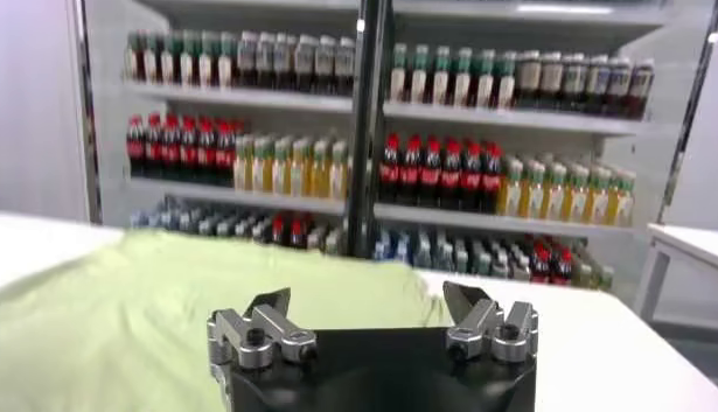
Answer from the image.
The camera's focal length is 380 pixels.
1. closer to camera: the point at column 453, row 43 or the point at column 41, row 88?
The point at column 453, row 43.
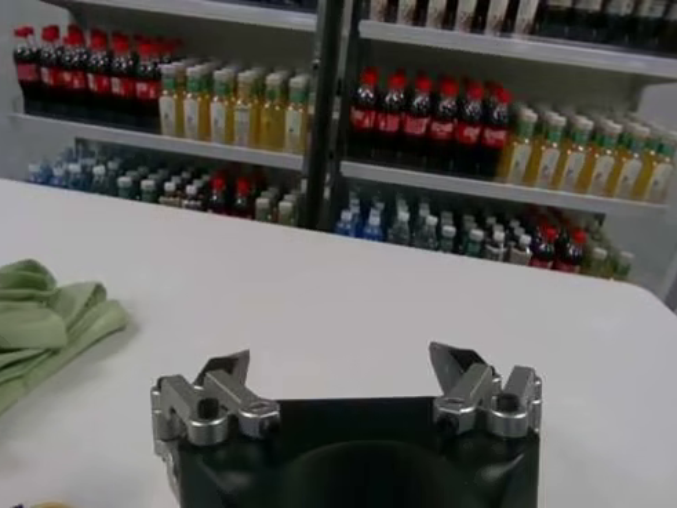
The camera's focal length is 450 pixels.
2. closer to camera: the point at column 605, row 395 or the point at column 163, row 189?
The point at column 605, row 395.
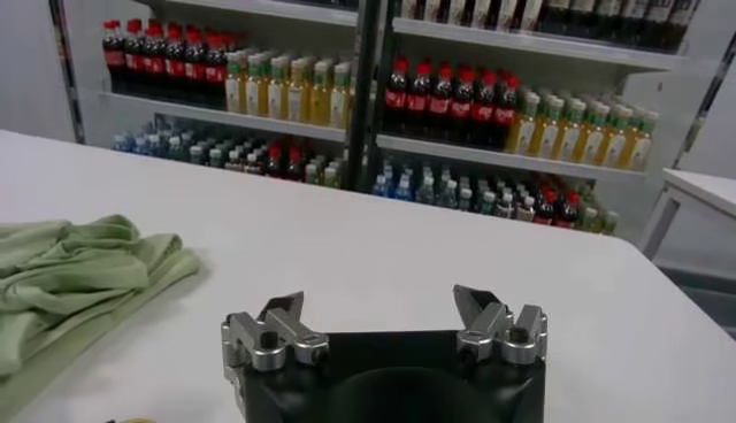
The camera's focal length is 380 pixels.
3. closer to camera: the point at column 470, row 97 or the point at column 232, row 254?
The point at column 232, row 254.
